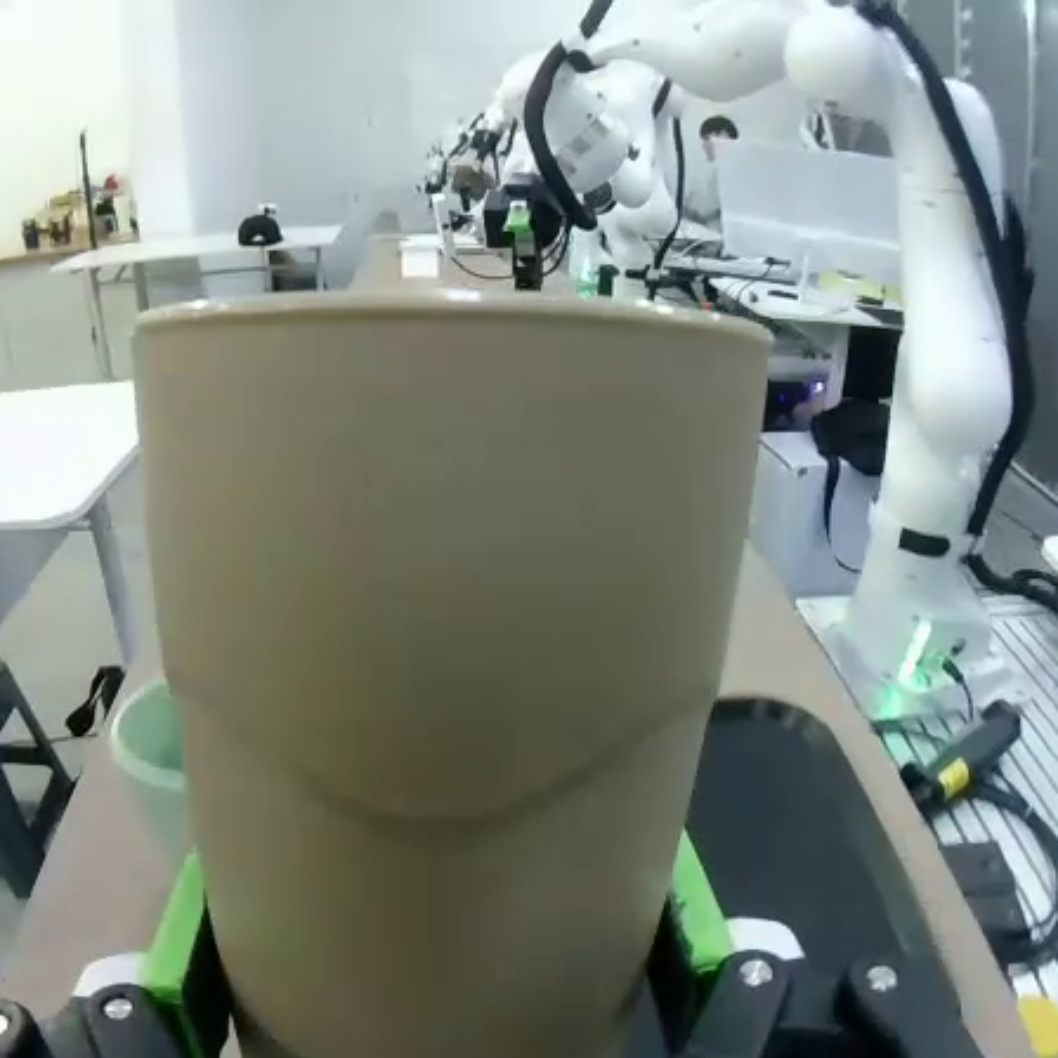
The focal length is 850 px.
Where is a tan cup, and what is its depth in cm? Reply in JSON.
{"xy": [447, 518], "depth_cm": 6.6}
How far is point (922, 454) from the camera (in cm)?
74.3
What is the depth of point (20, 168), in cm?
431.4
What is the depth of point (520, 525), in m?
0.07
